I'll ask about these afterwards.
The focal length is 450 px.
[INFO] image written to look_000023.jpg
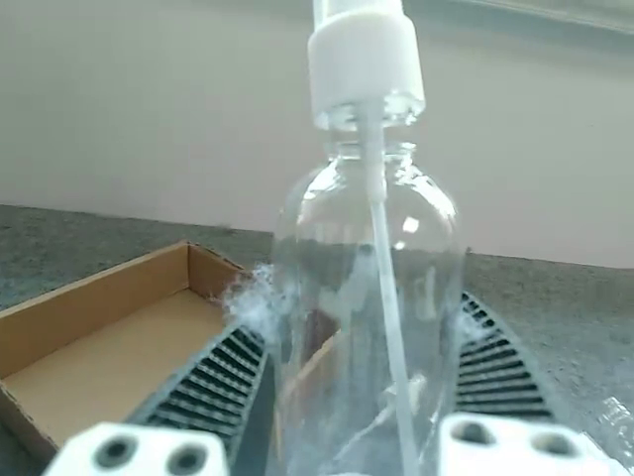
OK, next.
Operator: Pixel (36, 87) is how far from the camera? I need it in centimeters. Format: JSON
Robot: {"answer_cm": 39.8}
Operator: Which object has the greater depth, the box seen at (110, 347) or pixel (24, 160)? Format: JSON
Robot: {"answer": "pixel (24, 160)"}
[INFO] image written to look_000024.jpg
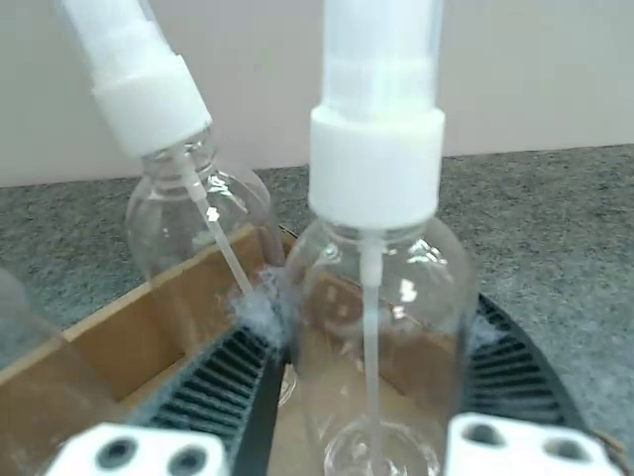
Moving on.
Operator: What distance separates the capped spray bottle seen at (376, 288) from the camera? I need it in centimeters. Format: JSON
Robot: {"answer_cm": 9.3}
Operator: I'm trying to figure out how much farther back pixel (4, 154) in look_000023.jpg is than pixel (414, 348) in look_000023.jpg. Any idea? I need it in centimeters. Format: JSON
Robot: {"answer_cm": 32.0}
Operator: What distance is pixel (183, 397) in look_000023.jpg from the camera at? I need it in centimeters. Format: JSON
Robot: {"answer_cm": 9.4}
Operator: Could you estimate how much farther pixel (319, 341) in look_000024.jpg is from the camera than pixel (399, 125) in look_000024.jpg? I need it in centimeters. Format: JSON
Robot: {"answer_cm": 2.4}
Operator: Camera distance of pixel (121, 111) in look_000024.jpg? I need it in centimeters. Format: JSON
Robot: {"answer_cm": 9.8}
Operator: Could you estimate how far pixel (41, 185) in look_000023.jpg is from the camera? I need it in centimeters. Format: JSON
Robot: {"answer_cm": 43.9}
